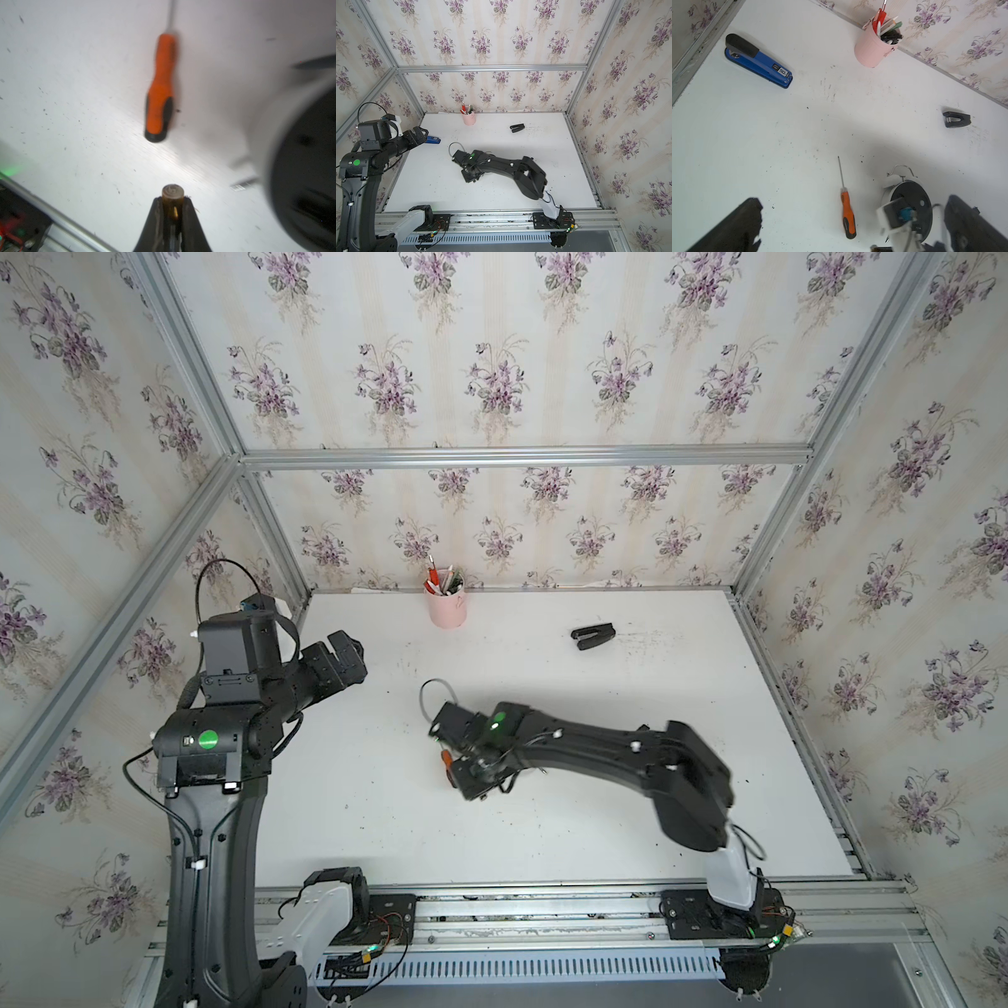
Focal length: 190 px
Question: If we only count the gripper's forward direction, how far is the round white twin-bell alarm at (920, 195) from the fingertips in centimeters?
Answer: 24.0 cm

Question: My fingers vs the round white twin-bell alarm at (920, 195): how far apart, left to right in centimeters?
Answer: right: 15.8 cm

